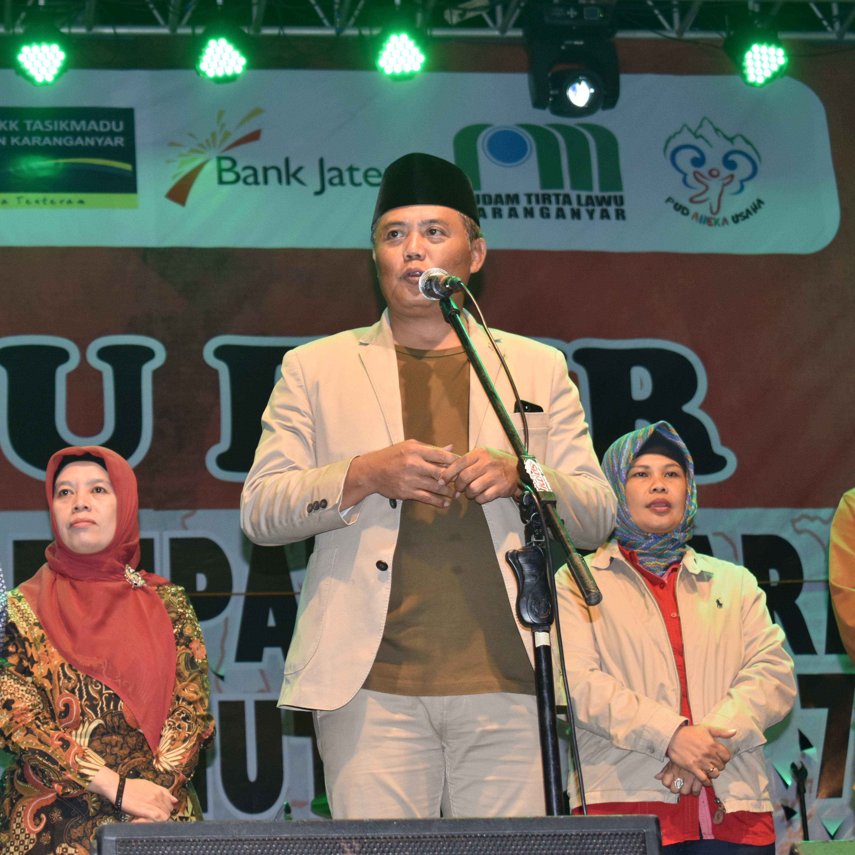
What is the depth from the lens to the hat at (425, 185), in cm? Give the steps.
Edge pixels: (373, 216), (479, 216)
Actual size across the view ≈ 17.2 cm
Apparent size = 479 − 373 = 106 px
Focal length ≈ 2910 px
Depth = focal length × actual size / apparent size = 2910 × 17.2 / 106 = 472.2 cm
